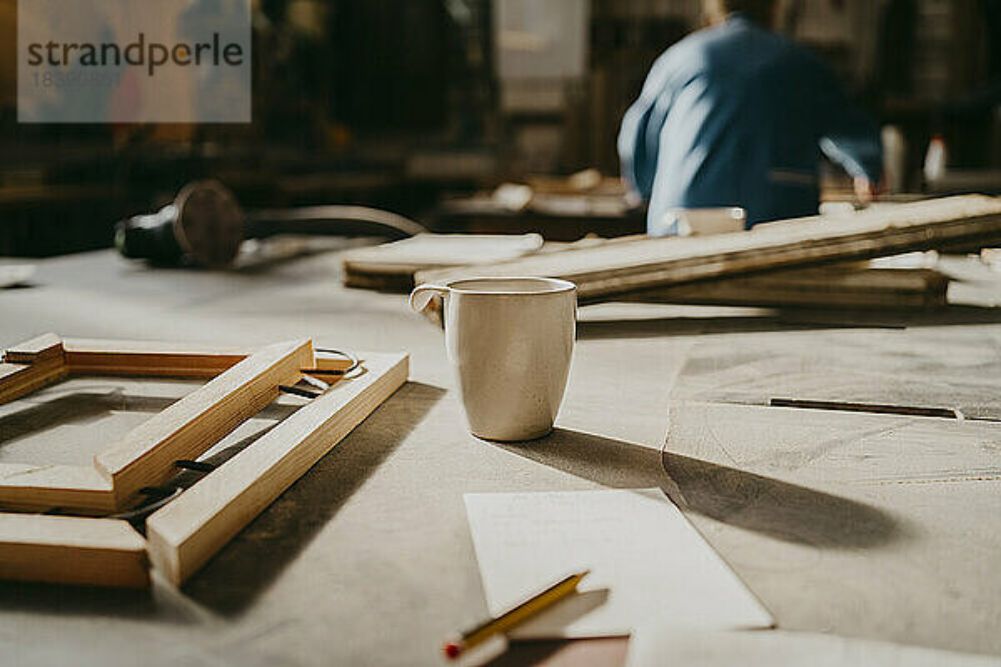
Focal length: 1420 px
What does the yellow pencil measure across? 0.8 centimeters.
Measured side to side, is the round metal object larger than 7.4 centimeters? Yes.
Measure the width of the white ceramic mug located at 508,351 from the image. 8.0 centimeters.
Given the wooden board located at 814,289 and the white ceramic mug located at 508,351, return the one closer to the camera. The white ceramic mug.
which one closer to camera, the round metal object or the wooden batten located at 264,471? The wooden batten.
